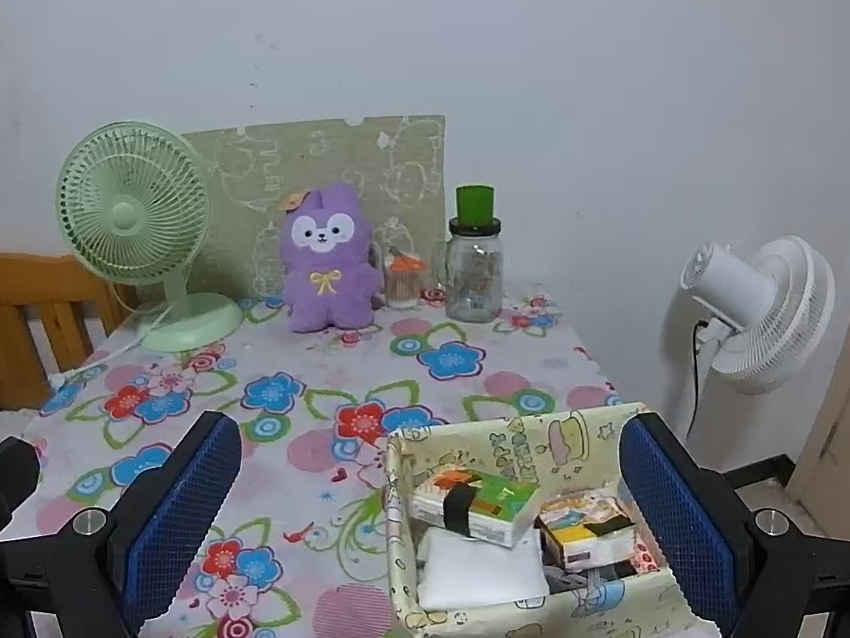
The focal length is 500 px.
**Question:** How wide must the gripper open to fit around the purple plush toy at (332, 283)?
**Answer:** ~0.124 meters.

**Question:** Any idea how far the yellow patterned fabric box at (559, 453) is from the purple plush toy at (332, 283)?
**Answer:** ~0.418 meters.

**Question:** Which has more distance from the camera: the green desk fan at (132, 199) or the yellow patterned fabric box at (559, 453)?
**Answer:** The green desk fan.

